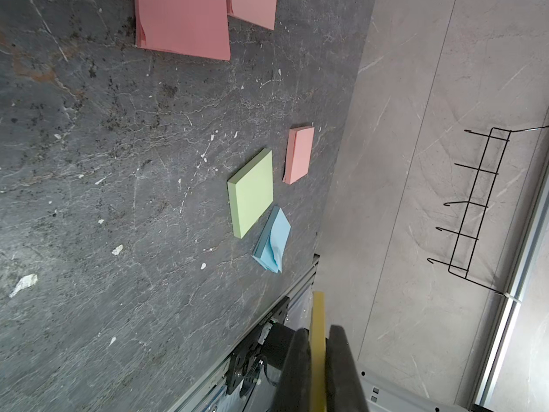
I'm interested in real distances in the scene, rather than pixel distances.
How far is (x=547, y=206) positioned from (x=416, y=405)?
1.615 ft

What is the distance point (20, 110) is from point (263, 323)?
0.462 metres

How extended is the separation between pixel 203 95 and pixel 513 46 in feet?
2.352

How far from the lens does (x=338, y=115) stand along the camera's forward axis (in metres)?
0.620

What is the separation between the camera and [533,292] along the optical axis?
0.605m

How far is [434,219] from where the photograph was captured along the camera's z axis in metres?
0.685

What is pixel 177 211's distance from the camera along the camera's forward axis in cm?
26.7

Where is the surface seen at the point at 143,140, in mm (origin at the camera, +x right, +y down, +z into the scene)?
(-88, -43, 215)

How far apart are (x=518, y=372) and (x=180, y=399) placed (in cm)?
75.0

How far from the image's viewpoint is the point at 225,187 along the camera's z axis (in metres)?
0.321

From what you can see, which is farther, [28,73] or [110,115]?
[110,115]

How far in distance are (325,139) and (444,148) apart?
31.7 centimetres

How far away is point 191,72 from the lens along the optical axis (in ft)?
0.761

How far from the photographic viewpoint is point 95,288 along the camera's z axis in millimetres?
222

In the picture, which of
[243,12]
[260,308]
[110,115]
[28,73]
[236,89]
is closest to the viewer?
[28,73]

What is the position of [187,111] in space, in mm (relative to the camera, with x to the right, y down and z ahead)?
(-67, -71, 241)

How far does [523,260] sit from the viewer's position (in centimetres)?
58.7

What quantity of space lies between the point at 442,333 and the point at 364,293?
21.2 cm

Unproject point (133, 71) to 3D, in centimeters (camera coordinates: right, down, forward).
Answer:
(-8.6, -7.9, 19.3)

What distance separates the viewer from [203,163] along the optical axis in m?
0.277

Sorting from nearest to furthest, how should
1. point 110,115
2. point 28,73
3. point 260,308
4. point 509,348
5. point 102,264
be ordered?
point 28,73 < point 110,115 < point 102,264 < point 260,308 < point 509,348

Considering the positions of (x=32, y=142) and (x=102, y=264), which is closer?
(x=32, y=142)

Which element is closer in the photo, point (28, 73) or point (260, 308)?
point (28, 73)
